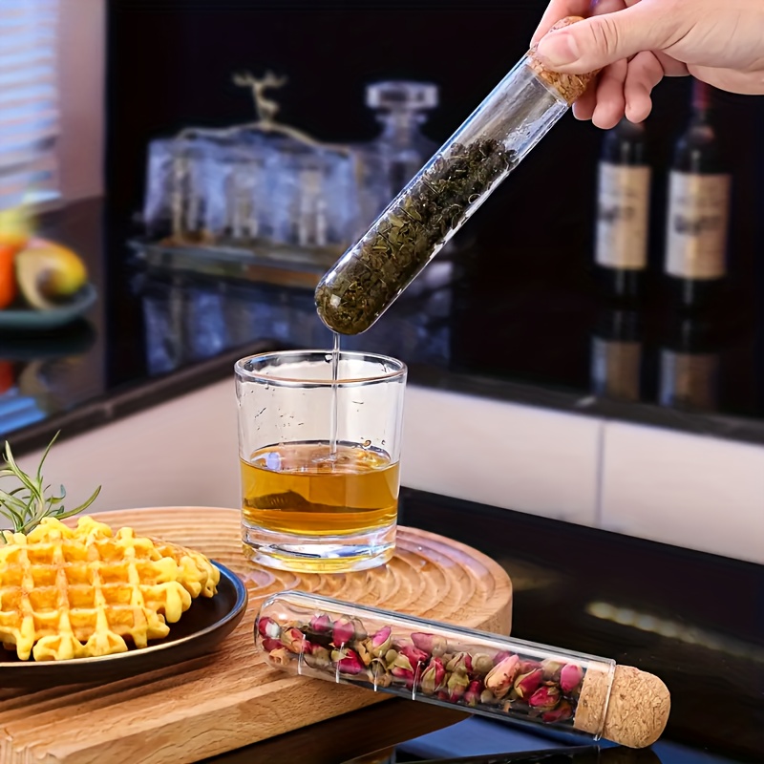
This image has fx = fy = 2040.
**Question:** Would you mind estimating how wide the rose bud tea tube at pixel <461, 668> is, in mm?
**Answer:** 29 millimeters.

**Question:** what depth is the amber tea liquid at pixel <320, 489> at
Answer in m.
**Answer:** 0.868 meters.

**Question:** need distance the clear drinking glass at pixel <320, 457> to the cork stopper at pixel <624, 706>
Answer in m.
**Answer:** 0.210 meters.

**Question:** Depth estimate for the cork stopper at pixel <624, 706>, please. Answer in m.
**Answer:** 0.728 meters.

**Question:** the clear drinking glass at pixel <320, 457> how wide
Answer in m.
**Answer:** 0.069 meters.

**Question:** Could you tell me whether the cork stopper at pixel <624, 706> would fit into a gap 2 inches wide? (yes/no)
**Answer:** Yes.

